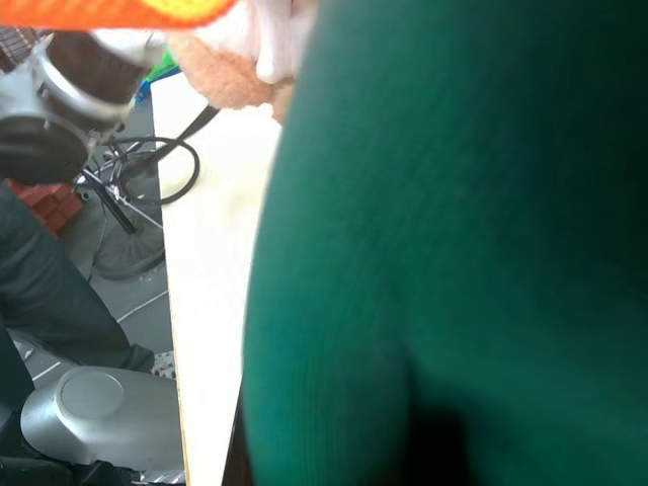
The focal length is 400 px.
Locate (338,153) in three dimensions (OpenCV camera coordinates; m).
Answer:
(0.003, -0.014, 0.062)

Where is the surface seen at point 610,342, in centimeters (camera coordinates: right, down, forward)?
(4.1, 1.4, 5.5)

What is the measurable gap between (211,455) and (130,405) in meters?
0.198

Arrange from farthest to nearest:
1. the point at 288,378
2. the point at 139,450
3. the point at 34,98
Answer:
1. the point at 139,450
2. the point at 34,98
3. the point at 288,378

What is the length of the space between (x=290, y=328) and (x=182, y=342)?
8.57 inches

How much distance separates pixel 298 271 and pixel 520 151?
37mm

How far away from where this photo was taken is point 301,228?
6.3 cm

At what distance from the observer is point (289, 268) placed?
0.202ft

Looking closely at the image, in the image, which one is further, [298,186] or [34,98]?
[34,98]

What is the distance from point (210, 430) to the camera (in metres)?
0.211

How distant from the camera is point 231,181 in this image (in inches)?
14.48

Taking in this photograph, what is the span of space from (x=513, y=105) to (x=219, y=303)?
23.9cm

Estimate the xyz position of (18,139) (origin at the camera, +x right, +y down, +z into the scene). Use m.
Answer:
(-0.189, -0.066, 0.250)

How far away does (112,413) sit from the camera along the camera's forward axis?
13.52 inches

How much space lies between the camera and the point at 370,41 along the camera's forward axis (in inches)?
2.35

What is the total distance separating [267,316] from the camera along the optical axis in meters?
0.059

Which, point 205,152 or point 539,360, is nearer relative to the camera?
point 539,360

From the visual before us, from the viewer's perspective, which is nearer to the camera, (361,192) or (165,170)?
(361,192)

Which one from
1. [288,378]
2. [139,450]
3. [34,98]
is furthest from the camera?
[139,450]

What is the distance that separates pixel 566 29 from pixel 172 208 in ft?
1.157

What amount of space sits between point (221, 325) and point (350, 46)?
22.4 centimetres

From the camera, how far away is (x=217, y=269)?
29.2 cm

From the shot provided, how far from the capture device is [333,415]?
0.057 m
